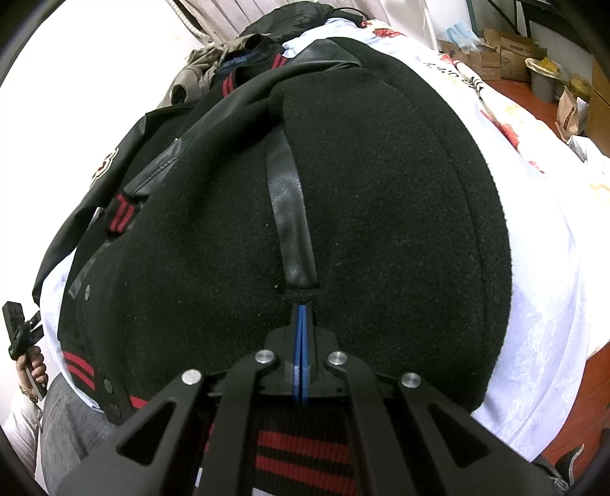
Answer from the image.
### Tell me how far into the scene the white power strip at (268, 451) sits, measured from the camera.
I can't see the white power strip here.

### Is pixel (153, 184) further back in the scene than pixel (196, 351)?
Yep

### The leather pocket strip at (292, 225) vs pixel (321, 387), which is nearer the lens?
Pixel (321, 387).

